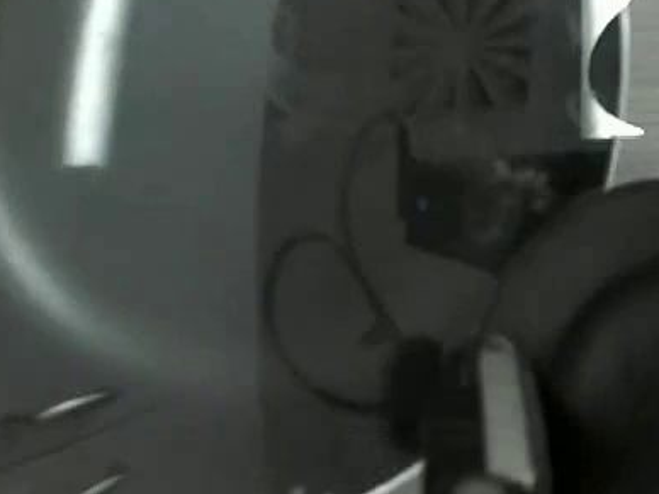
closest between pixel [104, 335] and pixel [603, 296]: pixel [603, 296]
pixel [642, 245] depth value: 16 cm
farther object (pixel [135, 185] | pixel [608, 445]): pixel [135, 185]
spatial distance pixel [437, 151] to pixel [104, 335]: 7 cm
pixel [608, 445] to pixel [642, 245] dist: 3 cm
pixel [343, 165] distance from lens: 22 cm
